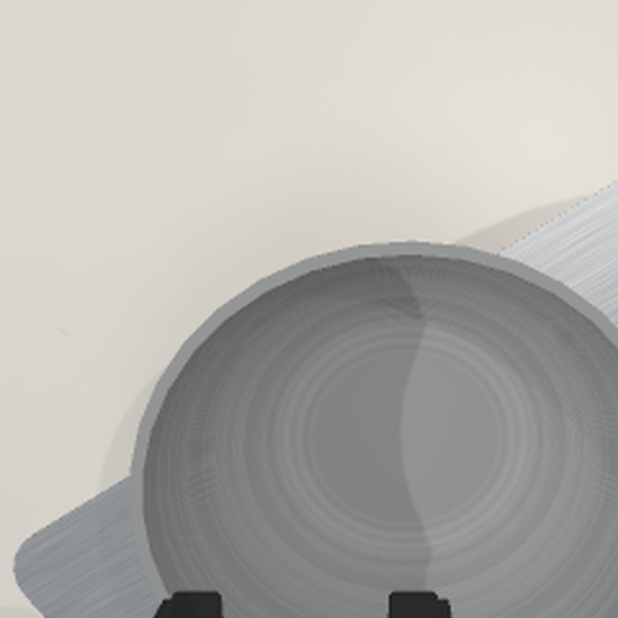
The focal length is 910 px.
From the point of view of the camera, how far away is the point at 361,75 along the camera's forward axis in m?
0.235

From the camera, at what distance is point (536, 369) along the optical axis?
9.49 inches

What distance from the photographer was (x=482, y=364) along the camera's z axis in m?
0.248

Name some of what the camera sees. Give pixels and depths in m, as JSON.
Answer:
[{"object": "bowl", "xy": [408, 477], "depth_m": 0.260}]

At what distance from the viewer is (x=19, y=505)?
278 mm
